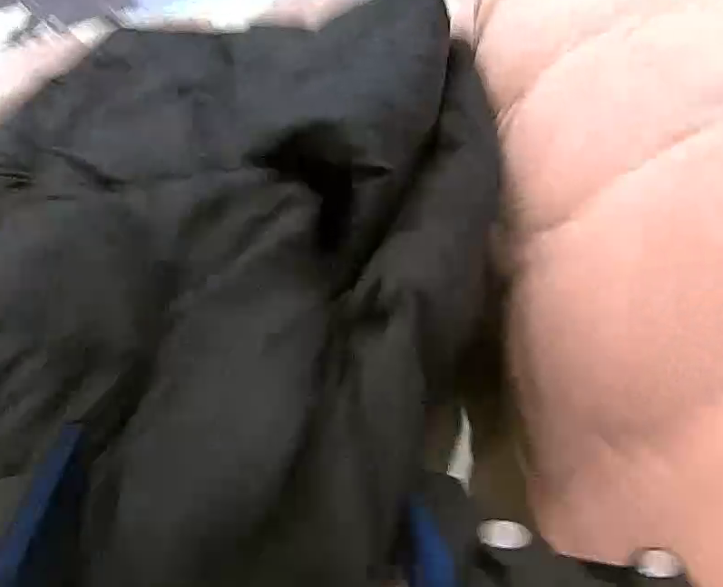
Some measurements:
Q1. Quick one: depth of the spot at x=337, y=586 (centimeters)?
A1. 10 centimeters

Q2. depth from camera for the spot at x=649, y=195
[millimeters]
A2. 112 millimeters

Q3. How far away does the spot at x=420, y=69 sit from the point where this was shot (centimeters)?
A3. 17 centimeters

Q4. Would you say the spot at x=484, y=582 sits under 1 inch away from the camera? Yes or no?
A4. no

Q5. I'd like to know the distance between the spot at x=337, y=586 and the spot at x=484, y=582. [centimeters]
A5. 3 centimeters

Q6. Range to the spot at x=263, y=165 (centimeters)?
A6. 14 centimeters

